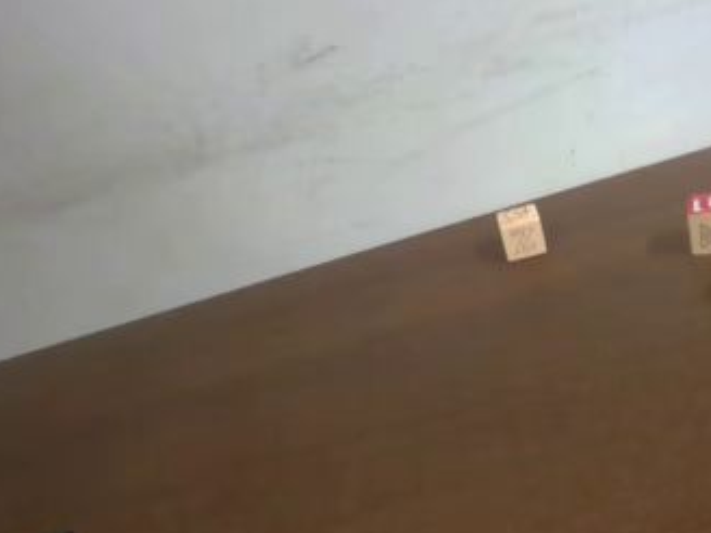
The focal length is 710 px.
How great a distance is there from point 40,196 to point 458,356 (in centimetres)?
39.5

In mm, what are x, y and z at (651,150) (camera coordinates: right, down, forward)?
(256, -101, 591)

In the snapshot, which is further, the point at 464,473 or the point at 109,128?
the point at 109,128

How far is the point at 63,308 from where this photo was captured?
67.3cm

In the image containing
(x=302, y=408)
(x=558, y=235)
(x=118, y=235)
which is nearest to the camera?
(x=302, y=408)

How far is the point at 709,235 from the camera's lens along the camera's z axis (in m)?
0.44

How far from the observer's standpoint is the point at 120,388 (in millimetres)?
555

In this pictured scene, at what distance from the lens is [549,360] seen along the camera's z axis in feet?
1.31

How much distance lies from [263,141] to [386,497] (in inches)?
13.58

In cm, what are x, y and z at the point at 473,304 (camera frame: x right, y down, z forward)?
(8.3, 2.7, 48.6)

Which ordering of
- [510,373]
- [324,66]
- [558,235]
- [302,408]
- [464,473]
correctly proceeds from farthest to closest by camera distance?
[324,66] > [558,235] > [302,408] > [510,373] > [464,473]

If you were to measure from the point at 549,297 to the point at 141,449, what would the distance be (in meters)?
0.28

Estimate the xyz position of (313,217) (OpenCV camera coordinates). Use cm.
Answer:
(-3.5, -4.1, 62.6)

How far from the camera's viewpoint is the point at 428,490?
34.1 cm

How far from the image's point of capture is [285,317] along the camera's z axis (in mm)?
568

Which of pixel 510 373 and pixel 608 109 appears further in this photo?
pixel 608 109

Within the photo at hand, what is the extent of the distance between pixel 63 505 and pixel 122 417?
85 mm

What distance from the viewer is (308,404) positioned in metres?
0.45

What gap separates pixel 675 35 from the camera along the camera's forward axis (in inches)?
21.69

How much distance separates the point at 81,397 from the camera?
56.5cm

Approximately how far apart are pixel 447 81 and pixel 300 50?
118mm

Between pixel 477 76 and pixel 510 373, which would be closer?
pixel 510 373

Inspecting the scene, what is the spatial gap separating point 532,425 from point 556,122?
1.034ft
